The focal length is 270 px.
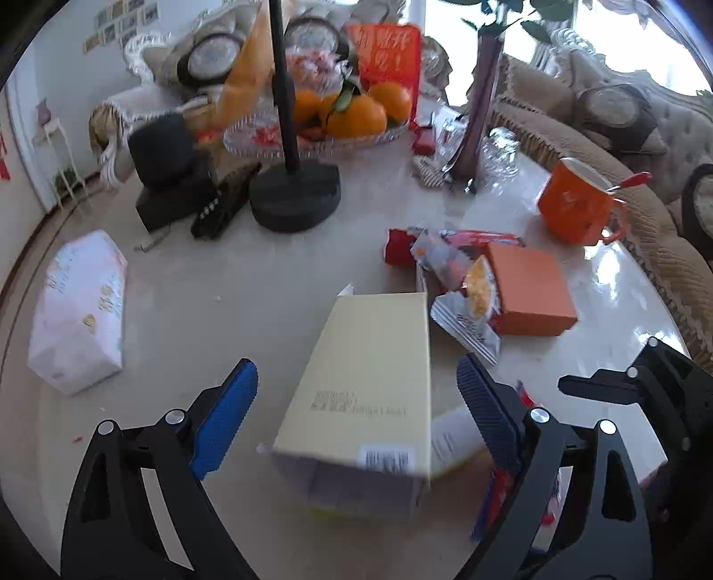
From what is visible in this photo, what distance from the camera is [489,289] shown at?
14.9 cm

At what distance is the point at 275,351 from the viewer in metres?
0.171

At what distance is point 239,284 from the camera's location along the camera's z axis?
0.678ft

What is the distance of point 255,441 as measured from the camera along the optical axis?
133mm

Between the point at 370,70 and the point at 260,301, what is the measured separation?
451 mm

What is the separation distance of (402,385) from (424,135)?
1.338ft

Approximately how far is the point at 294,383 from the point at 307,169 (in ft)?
0.747

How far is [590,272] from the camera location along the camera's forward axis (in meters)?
0.218

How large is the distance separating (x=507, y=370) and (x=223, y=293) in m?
0.219

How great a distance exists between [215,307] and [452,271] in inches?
6.76

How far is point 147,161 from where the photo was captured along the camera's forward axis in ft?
0.678

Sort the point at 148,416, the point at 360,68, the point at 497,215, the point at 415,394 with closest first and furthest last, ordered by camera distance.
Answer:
the point at 415,394, the point at 148,416, the point at 497,215, the point at 360,68

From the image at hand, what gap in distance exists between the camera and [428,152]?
0.349m

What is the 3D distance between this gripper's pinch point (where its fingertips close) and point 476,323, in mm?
73

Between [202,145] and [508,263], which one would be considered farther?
[202,145]

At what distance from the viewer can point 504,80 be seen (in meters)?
0.760

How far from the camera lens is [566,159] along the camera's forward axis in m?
0.215

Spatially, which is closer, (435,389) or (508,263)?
(435,389)

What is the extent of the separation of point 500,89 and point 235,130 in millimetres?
1093

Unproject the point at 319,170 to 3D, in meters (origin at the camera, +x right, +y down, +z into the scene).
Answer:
(-0.040, -0.130, 0.279)

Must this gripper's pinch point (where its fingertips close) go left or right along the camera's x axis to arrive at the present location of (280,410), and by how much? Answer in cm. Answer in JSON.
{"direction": "left", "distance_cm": 4.5}

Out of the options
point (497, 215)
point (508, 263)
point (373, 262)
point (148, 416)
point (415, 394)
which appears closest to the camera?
point (415, 394)

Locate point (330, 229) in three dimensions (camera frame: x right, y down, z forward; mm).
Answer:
(-24, -56, 248)

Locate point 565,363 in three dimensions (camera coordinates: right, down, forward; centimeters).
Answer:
(16.0, 5.7, 15.9)

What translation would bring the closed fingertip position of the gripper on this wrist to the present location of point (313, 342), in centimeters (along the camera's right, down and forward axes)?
(-2.8, 0.0, 4.6)

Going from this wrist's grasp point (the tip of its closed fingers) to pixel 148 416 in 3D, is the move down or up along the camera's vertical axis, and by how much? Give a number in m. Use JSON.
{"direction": "down", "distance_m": 0.052}

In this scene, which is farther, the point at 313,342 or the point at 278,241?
the point at 278,241
